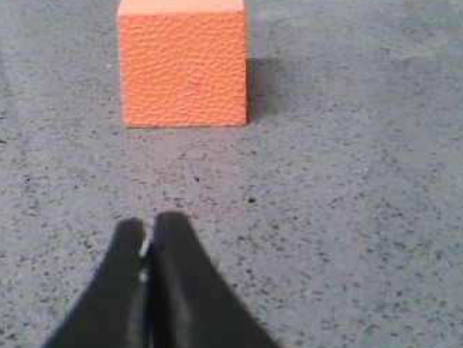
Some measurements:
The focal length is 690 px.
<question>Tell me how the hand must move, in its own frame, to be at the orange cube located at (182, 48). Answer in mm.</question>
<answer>right by 11, down by 30, forward by 210</answer>
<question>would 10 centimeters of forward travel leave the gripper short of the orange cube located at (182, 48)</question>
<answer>yes</answer>
